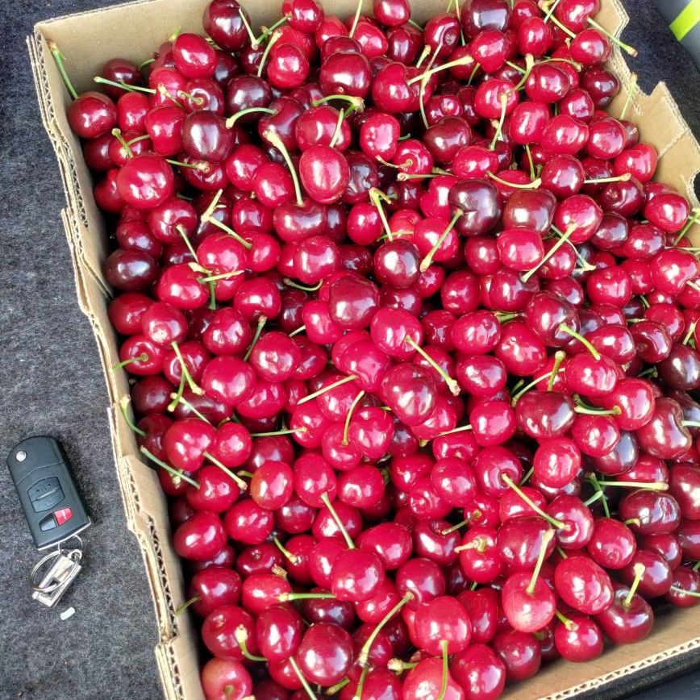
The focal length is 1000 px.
Operator: What's the biggest dimension of the metal key ring seen at (48, 558) in m? Reply in plain English.
Robot: The longest measurement of the metal key ring seen at (48, 558) is around 0.040 m.
Operator: What's the biggest dimension of the black key fob seen at (47, 491) in m? Reply in plain English.
Robot: The longest measurement of the black key fob seen at (47, 491) is around 0.066 m.
Operator: What's the biggest dimension of the green cherry stem seen at (288, 160) in m? Reply in plain English.
Robot: The longest measurement of the green cherry stem seen at (288, 160) is around 0.043 m.
Operator: Not the length, the width: how wide is the black key fob seen at (47, 491) in m? Reply in plain English.
Robot: Edge to edge, the black key fob seen at (47, 491) spans 0.035 m.
Operator: In terms of distance to the camera, which is greater: the metal key ring seen at (48, 558) or the green cherry stem seen at (288, 160)? Reply in plain English.
Robot: Between the metal key ring seen at (48, 558) and the green cherry stem seen at (288, 160), the object deeper in the scene is the metal key ring.
